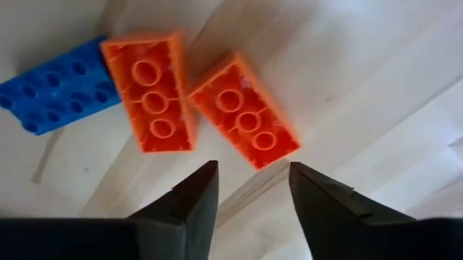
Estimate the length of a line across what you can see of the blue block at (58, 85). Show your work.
Physical size ≈ 3.2 cm
Opposite edges: (48, 61), (73, 121)
Apparent size = sqrt((73 - 48)^2 + (121 - 61)^2) = 65 px
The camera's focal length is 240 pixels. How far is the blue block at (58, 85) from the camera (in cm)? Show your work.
Depth = focal length * physical size / apparent size = 240 * 3.2 / 65 = 11.8 cm
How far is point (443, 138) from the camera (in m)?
0.159
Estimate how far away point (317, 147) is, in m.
0.164
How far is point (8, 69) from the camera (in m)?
0.131
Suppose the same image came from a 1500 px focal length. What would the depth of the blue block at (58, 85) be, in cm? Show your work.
Depth = focal length * physical size / apparent size = 1500 * 3.2 / 65 = 73.8 cm
